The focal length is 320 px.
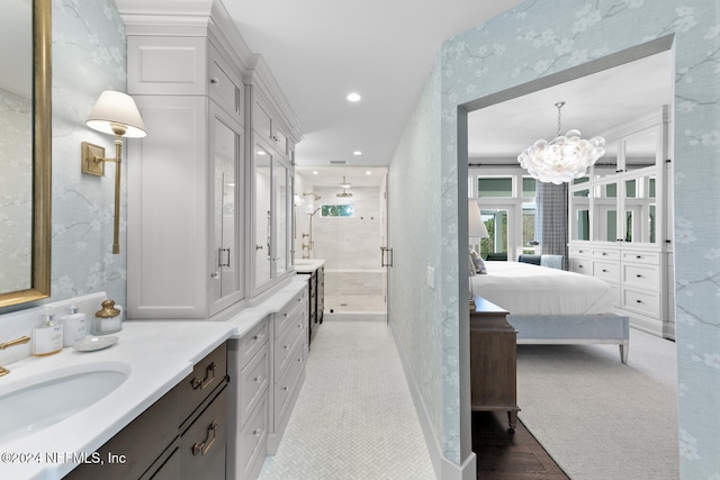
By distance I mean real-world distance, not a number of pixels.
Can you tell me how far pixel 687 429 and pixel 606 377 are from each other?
7.59 feet

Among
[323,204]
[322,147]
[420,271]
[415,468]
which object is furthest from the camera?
[323,204]

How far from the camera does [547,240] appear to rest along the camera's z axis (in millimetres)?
5824

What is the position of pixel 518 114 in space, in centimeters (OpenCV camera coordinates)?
(198, -158, 397)

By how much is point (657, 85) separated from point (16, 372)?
502cm

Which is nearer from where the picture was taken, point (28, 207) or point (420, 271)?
point (28, 207)

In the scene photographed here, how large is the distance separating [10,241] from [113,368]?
21.3 inches

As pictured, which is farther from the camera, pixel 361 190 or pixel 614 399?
pixel 361 190

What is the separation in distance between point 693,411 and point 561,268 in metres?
5.09

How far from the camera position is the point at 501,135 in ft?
15.7

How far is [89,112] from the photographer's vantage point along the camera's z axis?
4.31 ft

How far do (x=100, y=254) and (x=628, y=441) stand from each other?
3.15m

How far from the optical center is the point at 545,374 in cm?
295

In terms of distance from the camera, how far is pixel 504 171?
6.05 meters

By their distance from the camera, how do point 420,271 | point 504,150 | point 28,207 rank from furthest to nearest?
point 504,150, point 420,271, point 28,207

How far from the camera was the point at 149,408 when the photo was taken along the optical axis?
850 mm

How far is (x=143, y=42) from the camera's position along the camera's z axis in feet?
4.94

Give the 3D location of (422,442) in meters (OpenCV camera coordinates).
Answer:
(0.41, 1.32, 2.07)

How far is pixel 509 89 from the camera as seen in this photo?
1.50 meters

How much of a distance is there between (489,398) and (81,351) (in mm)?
2221

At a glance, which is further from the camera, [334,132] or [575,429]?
[334,132]

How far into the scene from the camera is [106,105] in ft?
4.03

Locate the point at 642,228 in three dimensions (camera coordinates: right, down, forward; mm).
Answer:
(3782, -150, 4238)
